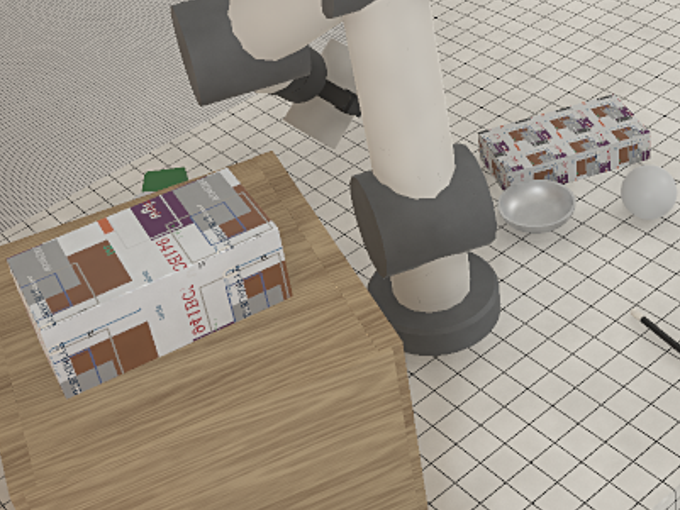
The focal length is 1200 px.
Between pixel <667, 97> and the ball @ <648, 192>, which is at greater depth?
Pixel <667, 97> is farther.

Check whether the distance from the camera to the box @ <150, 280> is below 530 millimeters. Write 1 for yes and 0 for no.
0

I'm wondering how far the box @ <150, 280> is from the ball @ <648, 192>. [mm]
The distance is about 625 millimeters.

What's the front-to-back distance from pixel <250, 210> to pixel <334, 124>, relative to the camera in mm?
514 millimeters.

